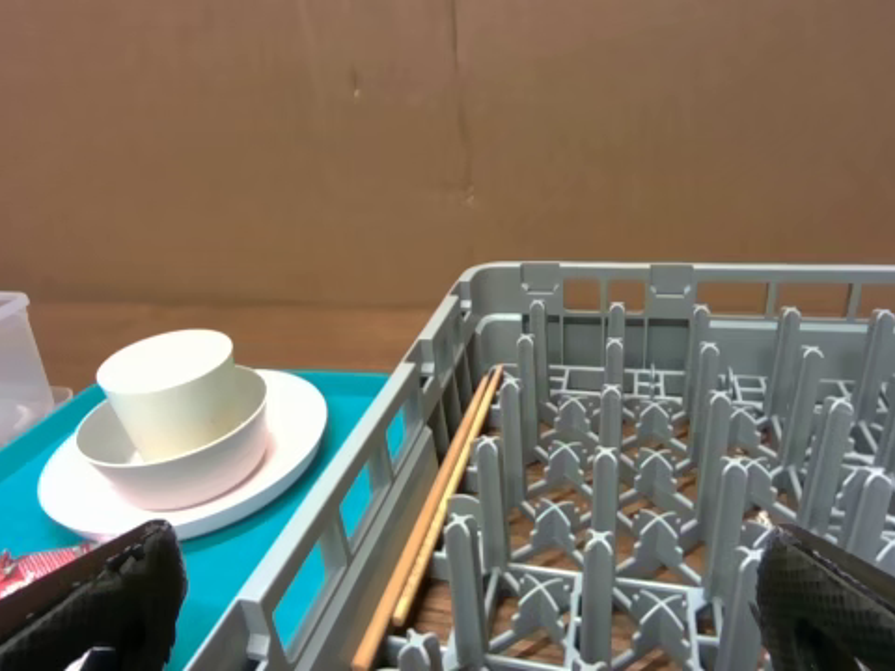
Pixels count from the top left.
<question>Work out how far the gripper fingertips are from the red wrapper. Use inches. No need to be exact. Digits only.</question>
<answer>13</answer>
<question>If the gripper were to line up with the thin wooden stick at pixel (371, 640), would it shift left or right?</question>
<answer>left</answer>
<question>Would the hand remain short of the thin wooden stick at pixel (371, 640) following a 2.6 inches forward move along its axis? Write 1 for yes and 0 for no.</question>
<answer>1</answer>
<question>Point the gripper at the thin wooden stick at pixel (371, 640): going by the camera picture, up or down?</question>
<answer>down</answer>
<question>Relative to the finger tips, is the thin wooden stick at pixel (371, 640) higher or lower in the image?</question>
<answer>lower</answer>
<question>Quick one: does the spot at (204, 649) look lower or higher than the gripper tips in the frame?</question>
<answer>lower</answer>
